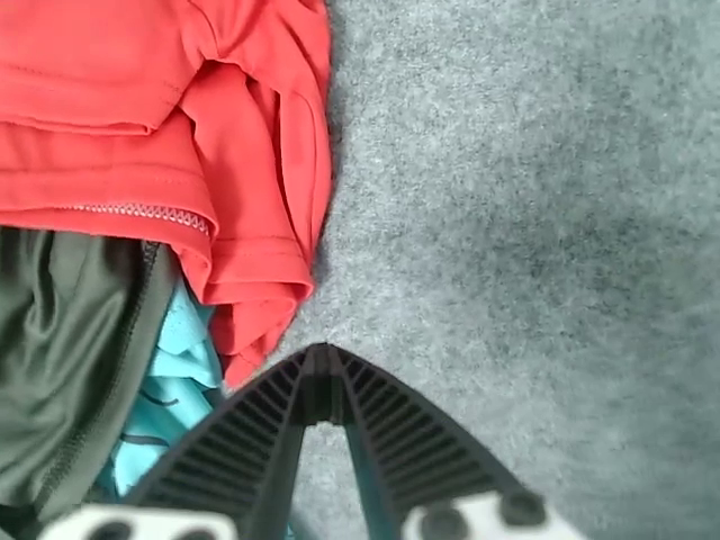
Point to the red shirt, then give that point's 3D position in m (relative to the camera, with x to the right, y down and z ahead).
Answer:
[147, 101], at (-0.080, -0.064, 0.194)

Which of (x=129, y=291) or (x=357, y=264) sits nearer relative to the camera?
(x=129, y=291)

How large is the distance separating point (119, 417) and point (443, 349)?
13.1 centimetres

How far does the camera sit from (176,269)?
0.654 ft

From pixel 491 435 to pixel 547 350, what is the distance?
42 mm

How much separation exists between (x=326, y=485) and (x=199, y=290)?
0.10 metres

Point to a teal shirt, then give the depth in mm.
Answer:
(181, 377), 212 mm

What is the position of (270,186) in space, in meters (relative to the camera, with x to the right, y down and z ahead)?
(-0.036, -0.035, 0.207)

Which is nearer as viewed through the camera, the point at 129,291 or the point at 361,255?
the point at 129,291

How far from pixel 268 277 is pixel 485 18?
0.14 m

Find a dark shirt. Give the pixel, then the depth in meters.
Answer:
(68, 360), 0.193 meters

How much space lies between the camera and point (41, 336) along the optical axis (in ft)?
0.66

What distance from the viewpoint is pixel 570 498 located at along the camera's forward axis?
0.20 m

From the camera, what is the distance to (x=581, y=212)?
206 millimetres

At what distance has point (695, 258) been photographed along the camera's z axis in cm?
19.8

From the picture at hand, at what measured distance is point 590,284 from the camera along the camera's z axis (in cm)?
20.4

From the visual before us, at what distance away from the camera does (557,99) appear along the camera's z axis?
20.8 cm

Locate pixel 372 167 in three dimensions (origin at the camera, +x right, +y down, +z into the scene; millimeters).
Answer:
(6, -45, 220)

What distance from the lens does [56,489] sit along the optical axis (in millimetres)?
199
